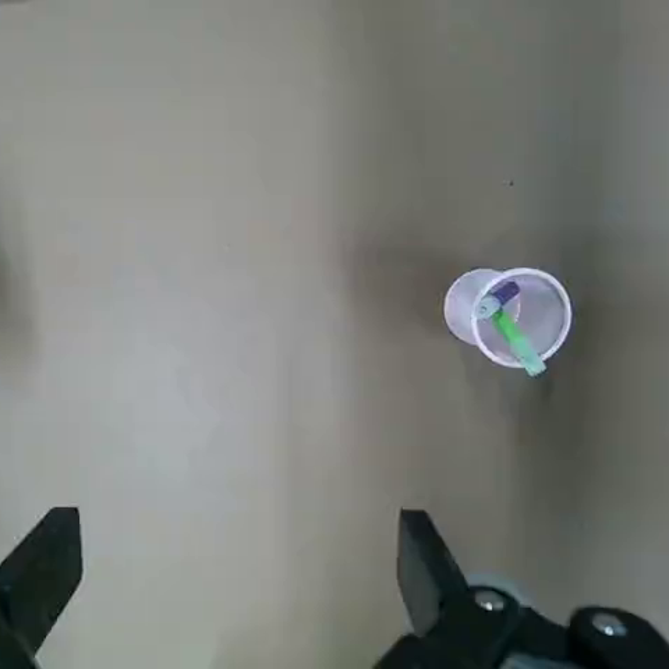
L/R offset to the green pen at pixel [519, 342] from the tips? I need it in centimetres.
right by 22.8 cm
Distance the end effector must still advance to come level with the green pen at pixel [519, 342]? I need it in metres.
0.342 m
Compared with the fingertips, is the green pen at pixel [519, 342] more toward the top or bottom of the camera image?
top
